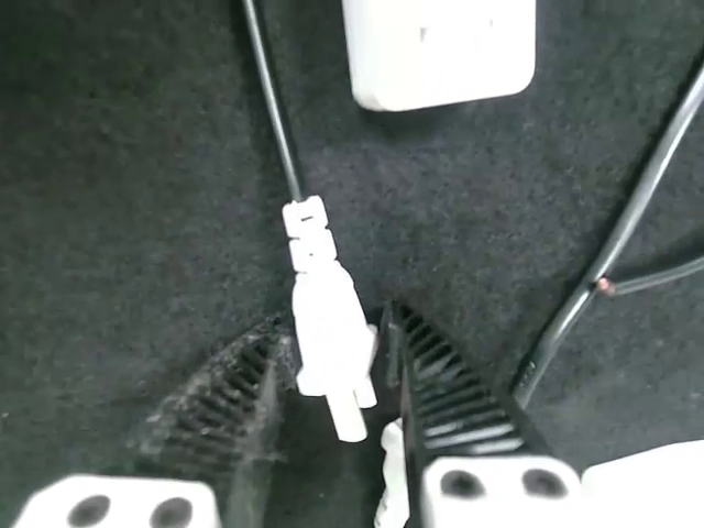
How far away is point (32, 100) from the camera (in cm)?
9.1

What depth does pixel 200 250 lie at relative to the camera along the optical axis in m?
0.11

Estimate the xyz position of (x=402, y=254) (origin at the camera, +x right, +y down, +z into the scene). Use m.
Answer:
(0.013, 0.000, 0.118)

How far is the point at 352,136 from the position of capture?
10.6 cm

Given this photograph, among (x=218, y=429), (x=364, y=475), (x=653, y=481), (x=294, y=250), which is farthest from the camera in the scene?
(x=653, y=481)

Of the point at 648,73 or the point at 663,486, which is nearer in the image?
the point at 648,73

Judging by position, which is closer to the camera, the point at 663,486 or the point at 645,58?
the point at 645,58

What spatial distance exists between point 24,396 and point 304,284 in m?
0.07

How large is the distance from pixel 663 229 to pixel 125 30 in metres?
0.14

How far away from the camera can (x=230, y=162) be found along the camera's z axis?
10.3cm

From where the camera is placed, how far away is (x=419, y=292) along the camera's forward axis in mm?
123

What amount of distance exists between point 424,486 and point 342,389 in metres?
0.04

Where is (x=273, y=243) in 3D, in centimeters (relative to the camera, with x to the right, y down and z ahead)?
(-1.6, -0.3, 11.1)

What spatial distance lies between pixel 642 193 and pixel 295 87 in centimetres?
9.0

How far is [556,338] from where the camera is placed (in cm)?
13.7

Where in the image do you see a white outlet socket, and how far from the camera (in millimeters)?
(440, 50), 84 millimeters

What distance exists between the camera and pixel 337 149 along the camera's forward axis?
0.11 metres

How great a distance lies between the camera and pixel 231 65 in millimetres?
97

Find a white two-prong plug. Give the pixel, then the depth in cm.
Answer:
[327, 325], 11.0 cm
